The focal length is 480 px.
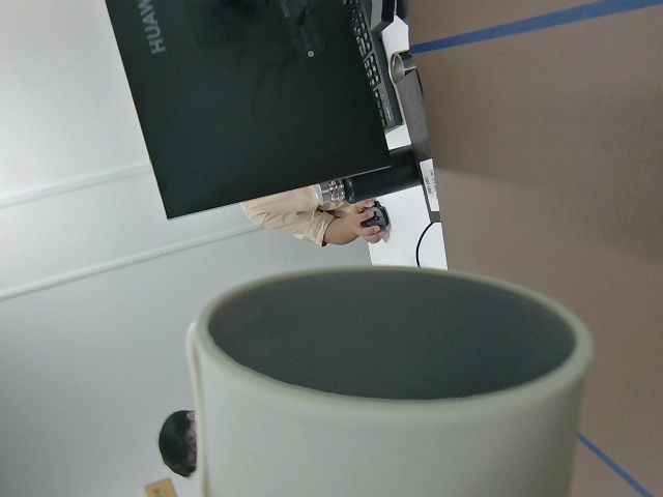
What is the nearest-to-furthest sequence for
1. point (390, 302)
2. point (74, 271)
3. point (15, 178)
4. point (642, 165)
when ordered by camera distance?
1. point (390, 302)
2. point (642, 165)
3. point (15, 178)
4. point (74, 271)

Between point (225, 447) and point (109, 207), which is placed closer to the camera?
point (225, 447)

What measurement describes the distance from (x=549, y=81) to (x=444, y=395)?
33.5 cm

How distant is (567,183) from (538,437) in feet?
1.174

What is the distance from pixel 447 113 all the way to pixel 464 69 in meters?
0.066

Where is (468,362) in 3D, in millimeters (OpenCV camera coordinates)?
(41, 35, 145)

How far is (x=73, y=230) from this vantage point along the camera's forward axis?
2.249 meters

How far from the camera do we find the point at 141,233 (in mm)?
2355

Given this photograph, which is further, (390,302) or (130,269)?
(130,269)

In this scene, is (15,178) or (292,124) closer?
(292,124)

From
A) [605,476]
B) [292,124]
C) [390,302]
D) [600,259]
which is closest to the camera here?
[390,302]

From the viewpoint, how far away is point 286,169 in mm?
636

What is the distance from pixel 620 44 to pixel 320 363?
12.40 inches

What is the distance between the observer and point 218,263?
2505 mm

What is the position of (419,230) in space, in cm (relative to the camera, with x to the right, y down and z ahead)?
(18.3, -3.5, 101.4)

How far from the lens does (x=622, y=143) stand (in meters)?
0.342

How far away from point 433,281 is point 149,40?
1.954ft

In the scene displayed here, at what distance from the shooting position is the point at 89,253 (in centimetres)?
228.8

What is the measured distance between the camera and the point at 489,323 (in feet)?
0.473

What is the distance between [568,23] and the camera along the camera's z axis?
35.6cm

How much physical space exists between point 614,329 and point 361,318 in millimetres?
347

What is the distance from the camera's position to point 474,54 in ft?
1.555

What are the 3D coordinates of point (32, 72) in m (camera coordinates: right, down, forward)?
(-1.319, -0.766, 2.097)
